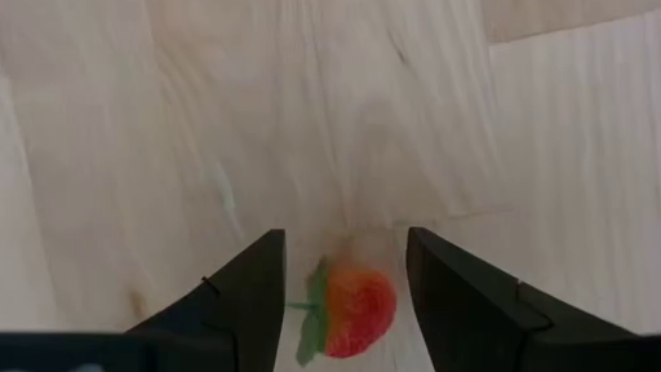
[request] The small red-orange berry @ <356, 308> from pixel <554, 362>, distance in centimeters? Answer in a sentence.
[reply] Taking depth into account, the small red-orange berry @ <356, 308> and pixel <554, 362> are 6.8 cm apart.
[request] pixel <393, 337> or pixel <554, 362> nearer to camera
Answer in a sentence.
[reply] Between pixel <554, 362> and pixel <393, 337>, the nearer to the camera turns out to be pixel <554, 362>.
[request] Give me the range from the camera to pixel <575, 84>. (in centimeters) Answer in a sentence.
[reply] From the viewpoint of this photo, pixel <575, 84> is 11.9 cm away.
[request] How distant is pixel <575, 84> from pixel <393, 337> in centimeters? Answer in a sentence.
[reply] The distance separating pixel <393, 337> and pixel <575, 84> is roughly 8.9 cm.
